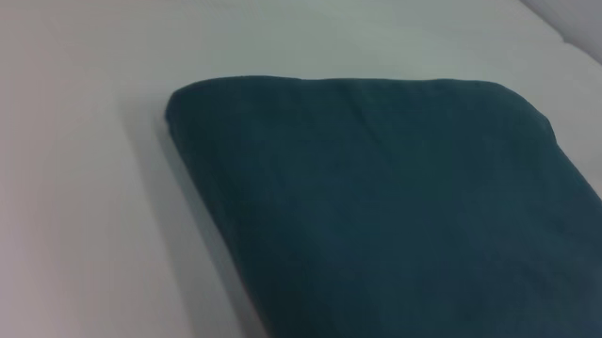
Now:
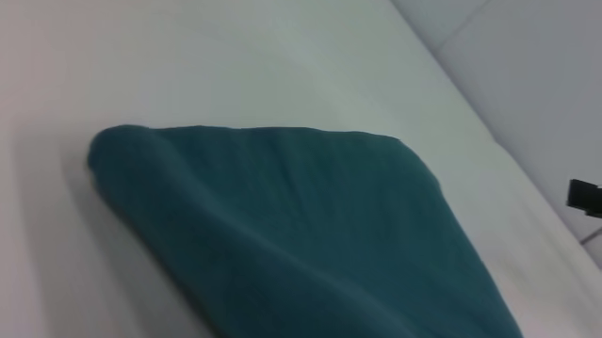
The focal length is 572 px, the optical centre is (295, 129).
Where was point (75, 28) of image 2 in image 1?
[111, 40]
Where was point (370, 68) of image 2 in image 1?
out of view
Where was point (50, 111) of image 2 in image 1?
[106, 129]
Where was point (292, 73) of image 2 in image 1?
[334, 27]
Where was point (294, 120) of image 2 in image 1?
[346, 76]
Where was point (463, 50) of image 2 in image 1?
out of view
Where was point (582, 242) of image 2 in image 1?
out of view
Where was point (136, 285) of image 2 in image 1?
[225, 280]
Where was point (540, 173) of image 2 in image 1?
out of view
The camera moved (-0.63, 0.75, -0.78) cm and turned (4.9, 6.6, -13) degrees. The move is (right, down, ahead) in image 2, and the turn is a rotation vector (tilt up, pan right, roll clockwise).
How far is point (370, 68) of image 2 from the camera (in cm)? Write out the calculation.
Match in image 1: out of view, so can't triangulate
Estimated depth ≈ 66.9 cm
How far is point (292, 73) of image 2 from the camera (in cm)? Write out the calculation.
Match in image 1: (334, 27)
Lens distortion: small
With the camera's turn undone = (334, 27) rotated by (-4.9, -6.6, 13) degrees = (285, 81)
Shift in y = 81 − 73 = 8 px, too small to triangulate
Estimated depth ≈ 49.2 cm
